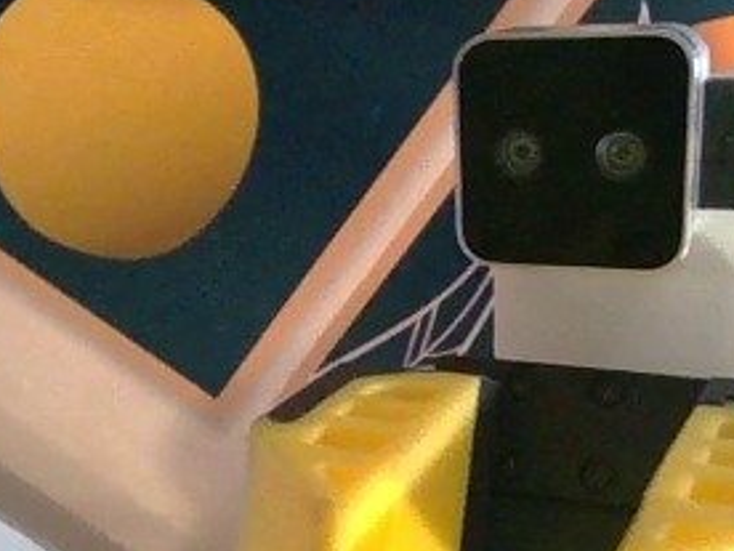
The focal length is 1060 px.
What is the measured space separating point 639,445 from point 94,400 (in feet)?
1.860

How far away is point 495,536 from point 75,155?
54.0 centimetres

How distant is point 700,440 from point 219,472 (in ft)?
1.944

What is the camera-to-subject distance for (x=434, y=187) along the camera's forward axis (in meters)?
0.673

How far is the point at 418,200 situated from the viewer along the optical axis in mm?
675

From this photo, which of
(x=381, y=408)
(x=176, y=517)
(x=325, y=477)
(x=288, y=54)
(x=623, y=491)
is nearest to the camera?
(x=325, y=477)

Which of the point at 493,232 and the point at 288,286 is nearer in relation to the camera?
the point at 493,232

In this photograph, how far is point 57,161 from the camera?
674 millimetres

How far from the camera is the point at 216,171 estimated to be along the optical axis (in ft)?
2.210

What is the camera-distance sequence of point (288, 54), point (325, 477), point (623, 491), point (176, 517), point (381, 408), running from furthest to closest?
1. point (176, 517)
2. point (288, 54)
3. point (623, 491)
4. point (381, 408)
5. point (325, 477)

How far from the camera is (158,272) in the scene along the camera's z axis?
0.686 meters

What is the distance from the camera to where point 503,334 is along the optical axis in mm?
206

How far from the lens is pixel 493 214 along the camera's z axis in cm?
19.8

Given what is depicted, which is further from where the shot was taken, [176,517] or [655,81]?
[176,517]

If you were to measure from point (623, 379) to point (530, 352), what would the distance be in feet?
0.078

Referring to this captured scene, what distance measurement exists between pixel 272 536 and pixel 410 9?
1.829 feet

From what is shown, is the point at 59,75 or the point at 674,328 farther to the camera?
the point at 59,75

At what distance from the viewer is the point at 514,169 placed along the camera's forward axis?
194 millimetres

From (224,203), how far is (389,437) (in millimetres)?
542

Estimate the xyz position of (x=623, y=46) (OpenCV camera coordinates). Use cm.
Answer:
(4.4, -3.9, 18.2)

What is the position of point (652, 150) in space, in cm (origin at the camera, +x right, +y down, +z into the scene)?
(5.0, -2.2, 18.4)

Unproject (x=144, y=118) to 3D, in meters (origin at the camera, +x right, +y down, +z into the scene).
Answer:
(-0.139, -0.097, 0.669)

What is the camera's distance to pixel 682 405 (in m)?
0.180
